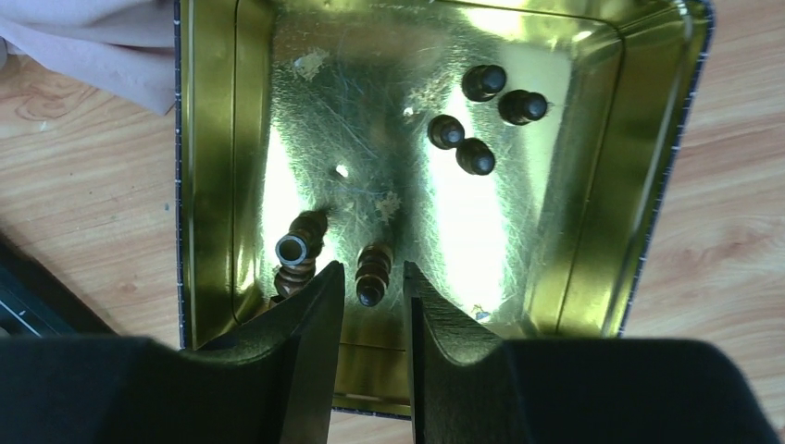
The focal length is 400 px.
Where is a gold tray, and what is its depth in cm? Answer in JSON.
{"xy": [319, 79], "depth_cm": 17.8}
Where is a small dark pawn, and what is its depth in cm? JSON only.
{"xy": [475, 157], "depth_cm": 16.1}
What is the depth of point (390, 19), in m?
0.172
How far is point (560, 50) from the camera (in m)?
0.173
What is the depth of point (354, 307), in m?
0.207
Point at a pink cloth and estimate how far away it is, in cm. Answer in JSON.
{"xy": [102, 41], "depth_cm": 14.9}
